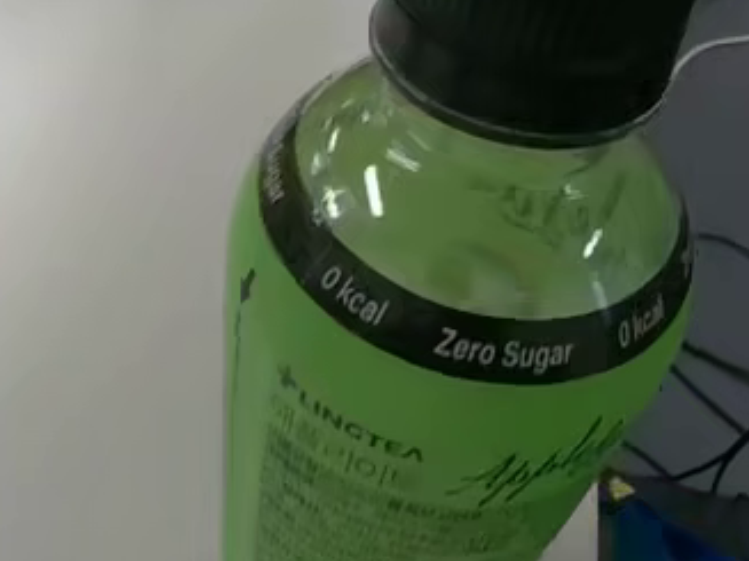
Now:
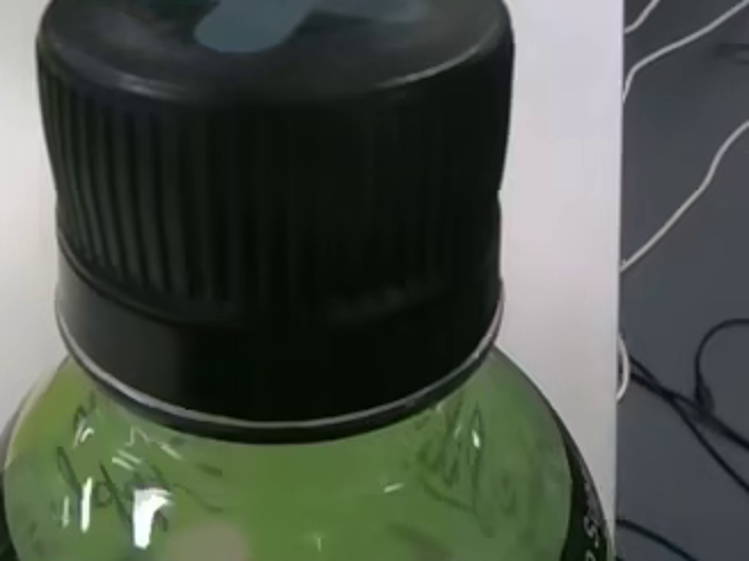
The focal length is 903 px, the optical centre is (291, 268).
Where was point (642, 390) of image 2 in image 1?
hidden
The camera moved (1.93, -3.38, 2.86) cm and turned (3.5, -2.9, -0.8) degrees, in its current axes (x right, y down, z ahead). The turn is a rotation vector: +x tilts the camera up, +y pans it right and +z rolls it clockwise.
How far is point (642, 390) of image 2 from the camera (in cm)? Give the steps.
Same point in image 1: hidden, so can't triangulate
Depth by eye: about 122.9 cm
